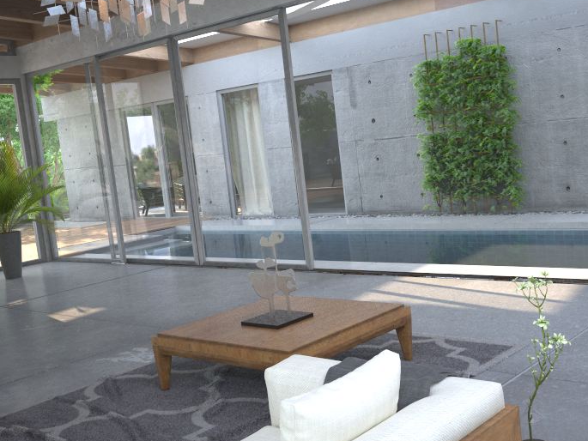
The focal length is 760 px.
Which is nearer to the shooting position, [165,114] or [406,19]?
[165,114]

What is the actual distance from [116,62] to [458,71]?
473 cm

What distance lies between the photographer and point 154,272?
362 inches

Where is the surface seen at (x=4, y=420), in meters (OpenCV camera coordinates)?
(-1.58, 1.10, 4.28)

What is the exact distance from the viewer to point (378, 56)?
39.6 feet

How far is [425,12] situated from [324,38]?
6.44 ft

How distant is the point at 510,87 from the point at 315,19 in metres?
4.04

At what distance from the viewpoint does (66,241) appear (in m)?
11.2

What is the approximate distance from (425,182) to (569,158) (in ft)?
7.38

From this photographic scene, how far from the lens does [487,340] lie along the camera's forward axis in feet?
15.4

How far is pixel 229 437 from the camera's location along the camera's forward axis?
3.64 m

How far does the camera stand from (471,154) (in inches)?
430

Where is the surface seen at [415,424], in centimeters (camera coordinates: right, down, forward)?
(35, 59, 220)

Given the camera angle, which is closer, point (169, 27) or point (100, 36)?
point (169, 27)

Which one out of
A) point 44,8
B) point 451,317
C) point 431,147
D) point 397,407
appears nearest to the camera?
point 397,407

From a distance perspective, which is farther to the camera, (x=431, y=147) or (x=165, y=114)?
(x=431, y=147)

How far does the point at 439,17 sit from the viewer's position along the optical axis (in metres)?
11.2

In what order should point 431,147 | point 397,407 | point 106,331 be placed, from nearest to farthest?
point 397,407
point 106,331
point 431,147

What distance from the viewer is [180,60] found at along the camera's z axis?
9003 mm

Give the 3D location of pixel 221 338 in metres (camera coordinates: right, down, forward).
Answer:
(-0.39, 0.64, 4.17)

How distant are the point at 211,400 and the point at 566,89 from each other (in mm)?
7657

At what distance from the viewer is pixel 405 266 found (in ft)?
25.1

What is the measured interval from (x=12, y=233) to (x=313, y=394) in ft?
28.3
